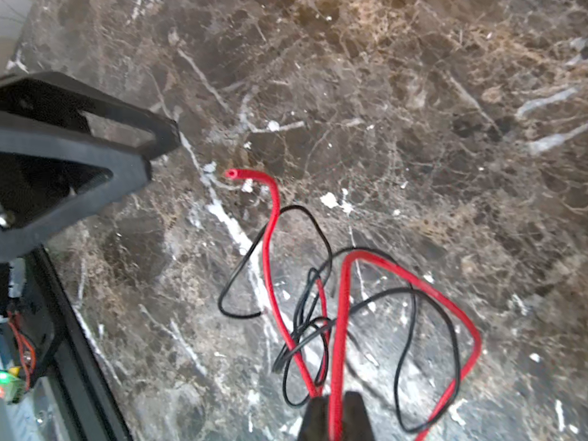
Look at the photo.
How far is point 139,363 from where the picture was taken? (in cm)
About 29.6 cm.
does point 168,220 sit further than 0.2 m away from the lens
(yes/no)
Yes.
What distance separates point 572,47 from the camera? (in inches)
About 5.7 in.
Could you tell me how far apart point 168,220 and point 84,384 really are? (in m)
About 0.150 m.
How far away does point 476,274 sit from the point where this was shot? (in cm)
About 16.1 cm.
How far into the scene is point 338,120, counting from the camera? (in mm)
About 211 mm.
